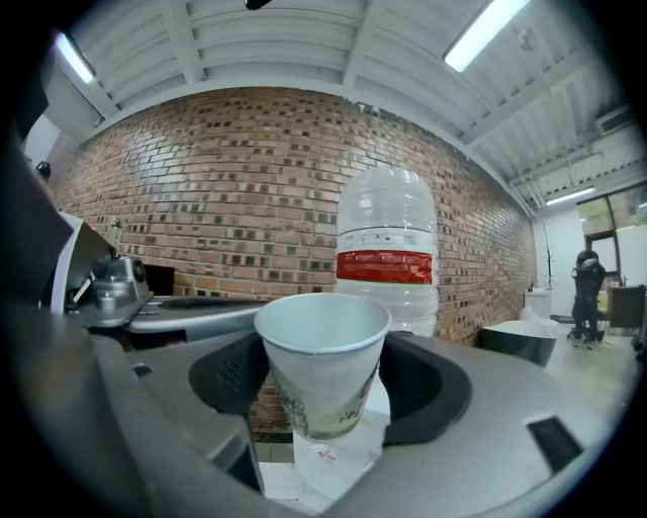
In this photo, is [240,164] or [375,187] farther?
[240,164]

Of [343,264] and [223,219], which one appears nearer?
[343,264]

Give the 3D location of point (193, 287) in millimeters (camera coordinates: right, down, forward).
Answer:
(-618, 156, 585)

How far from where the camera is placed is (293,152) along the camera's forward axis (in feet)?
2.472

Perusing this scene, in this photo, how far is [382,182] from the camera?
27.1cm

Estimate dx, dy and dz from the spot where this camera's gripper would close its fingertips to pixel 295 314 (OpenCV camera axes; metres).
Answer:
(-0.011, -0.016, -0.016)

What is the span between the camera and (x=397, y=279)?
0.237 metres

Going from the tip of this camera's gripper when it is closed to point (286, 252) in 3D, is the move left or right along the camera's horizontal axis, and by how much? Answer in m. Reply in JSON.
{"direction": "left", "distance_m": 0.165}

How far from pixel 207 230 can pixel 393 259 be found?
0.788 meters

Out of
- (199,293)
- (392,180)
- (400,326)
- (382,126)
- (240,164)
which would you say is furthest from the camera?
(382,126)

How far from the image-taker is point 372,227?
26.6 centimetres

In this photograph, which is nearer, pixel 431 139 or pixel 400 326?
pixel 400 326

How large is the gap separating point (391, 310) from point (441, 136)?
75.52 inches

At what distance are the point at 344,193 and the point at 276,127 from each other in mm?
820

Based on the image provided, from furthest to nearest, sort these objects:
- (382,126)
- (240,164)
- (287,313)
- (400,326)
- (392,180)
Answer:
1. (382,126)
2. (240,164)
3. (392,180)
4. (400,326)
5. (287,313)

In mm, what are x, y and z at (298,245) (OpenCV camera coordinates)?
(-118, -46, 706)

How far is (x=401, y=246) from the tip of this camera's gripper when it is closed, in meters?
0.206

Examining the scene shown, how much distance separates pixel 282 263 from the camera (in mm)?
683

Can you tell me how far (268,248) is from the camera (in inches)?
26.65

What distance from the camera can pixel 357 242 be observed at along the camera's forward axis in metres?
0.282

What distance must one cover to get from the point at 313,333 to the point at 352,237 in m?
0.228

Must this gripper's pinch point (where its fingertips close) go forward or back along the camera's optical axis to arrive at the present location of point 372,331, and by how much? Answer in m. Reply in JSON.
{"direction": "back", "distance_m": 0.026}

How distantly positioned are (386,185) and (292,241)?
516 millimetres

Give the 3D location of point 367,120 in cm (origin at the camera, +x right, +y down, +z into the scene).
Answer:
(32.7, -100.5, 89.9)

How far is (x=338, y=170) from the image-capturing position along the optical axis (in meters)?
0.791

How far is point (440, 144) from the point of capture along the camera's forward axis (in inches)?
42.13

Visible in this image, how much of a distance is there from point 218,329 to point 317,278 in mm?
638
